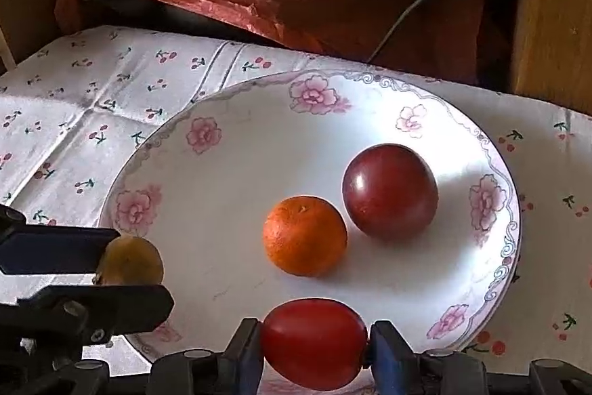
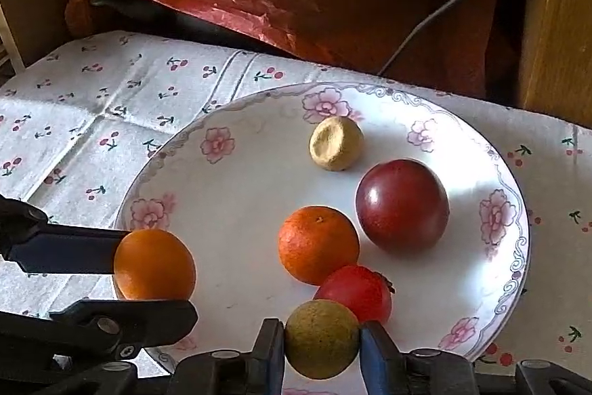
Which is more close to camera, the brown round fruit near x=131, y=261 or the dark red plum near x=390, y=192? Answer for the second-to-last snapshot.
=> The closer one is the brown round fruit.
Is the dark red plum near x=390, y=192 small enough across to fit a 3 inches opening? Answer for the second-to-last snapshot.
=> yep
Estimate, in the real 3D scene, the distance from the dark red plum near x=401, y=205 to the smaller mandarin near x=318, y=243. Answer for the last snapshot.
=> Approximately 1.5 inches.
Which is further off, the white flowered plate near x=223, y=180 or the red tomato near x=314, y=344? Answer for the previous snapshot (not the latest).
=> That's the white flowered plate.
